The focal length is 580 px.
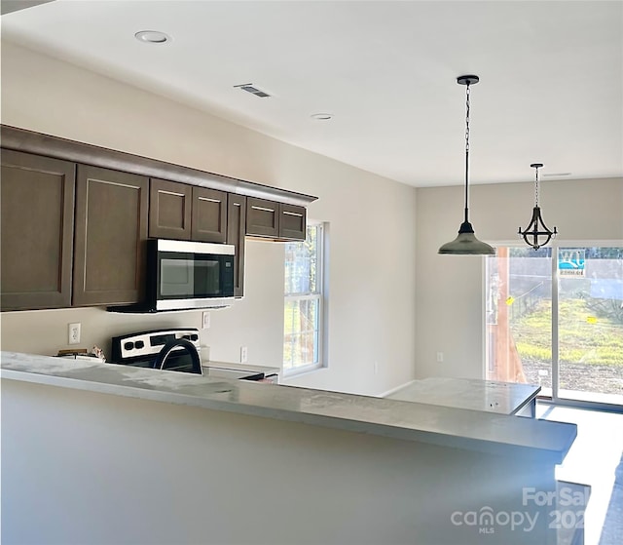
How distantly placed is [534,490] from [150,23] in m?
2.41

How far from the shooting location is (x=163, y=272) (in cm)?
311

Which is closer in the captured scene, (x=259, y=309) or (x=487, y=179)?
(x=259, y=309)

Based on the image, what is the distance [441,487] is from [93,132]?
2.77 meters

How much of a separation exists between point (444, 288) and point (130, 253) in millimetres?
5258

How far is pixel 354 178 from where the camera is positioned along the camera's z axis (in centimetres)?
607

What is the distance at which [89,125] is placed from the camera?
320cm

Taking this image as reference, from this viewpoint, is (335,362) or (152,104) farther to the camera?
(335,362)

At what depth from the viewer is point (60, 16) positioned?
2.53 meters

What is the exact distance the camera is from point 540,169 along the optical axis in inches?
239

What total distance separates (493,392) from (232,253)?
1881 millimetres

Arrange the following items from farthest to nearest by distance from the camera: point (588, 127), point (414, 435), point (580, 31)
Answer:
point (588, 127) > point (580, 31) > point (414, 435)

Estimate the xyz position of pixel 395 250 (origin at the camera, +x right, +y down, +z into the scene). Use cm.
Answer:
(103, -27, 710)

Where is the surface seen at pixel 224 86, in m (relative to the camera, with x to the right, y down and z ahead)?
(-0.52, -1.11, 3.46)

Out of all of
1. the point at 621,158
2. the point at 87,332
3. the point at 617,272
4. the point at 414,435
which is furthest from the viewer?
the point at 617,272

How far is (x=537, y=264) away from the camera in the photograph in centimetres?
704

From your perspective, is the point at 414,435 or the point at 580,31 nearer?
the point at 414,435

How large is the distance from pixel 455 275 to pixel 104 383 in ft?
20.6

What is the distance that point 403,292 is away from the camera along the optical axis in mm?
7328

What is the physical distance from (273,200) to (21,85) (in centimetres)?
178

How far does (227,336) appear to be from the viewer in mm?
4273

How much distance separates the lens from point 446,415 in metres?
1.33

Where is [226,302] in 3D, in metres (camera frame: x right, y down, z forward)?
(-0.54, 0.19, 3.68)
